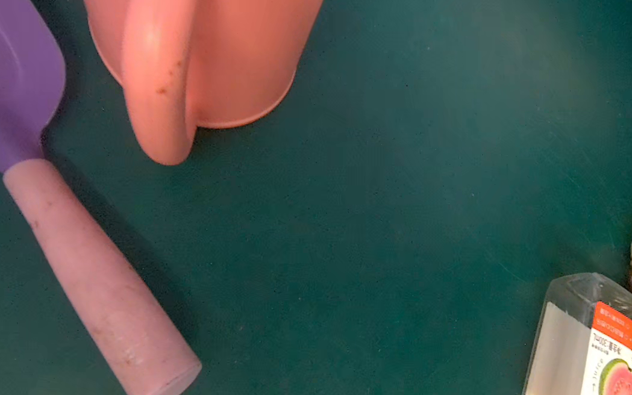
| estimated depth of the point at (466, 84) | 27.6 centimetres |
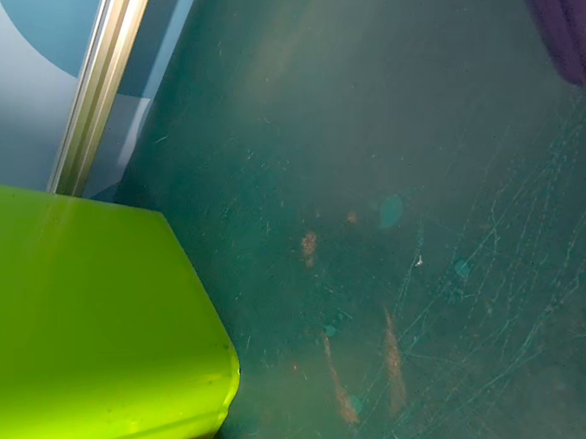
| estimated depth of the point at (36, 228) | 34.2 centimetres |
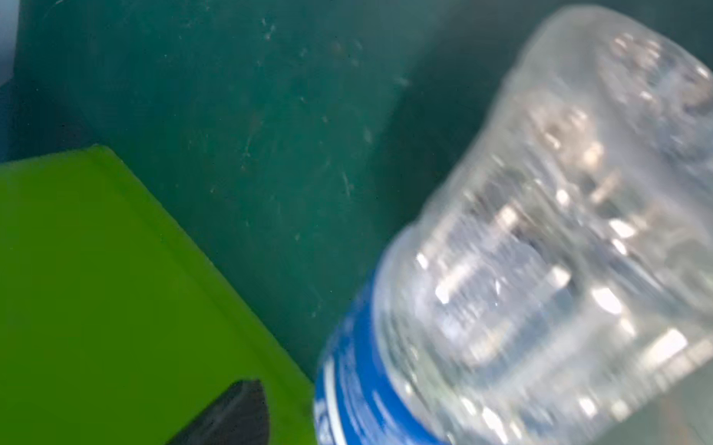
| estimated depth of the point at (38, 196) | 29.2 centimetres |
